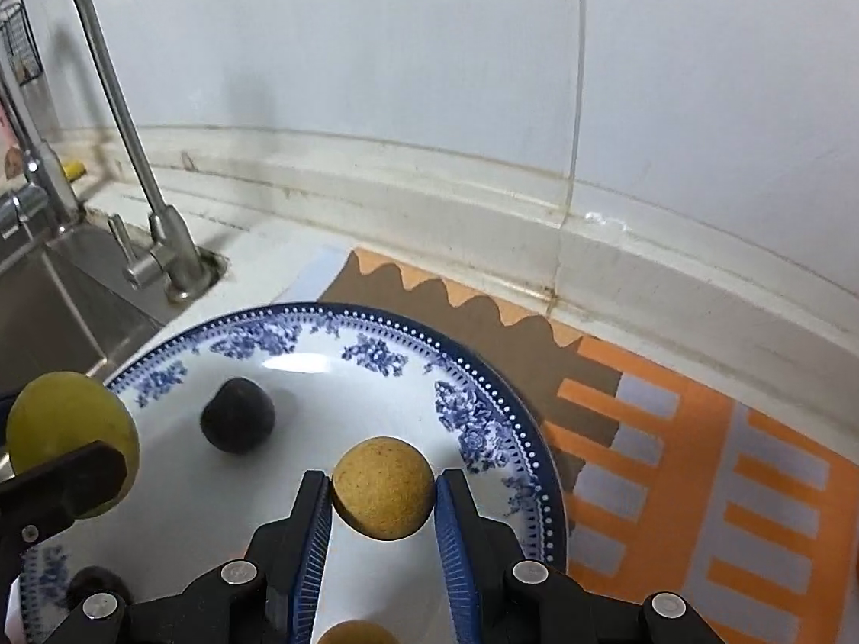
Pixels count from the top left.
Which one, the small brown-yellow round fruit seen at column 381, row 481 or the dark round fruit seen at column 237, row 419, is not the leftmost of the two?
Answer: The small brown-yellow round fruit.
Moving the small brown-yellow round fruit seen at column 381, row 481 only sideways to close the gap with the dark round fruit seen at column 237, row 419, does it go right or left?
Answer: Left.
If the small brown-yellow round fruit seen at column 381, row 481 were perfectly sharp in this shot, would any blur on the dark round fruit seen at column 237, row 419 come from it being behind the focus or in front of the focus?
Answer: Behind the focus.
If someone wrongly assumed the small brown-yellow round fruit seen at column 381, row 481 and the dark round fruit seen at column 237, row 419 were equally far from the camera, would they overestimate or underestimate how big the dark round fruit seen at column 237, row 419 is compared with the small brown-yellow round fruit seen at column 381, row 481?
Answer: Underestimate.
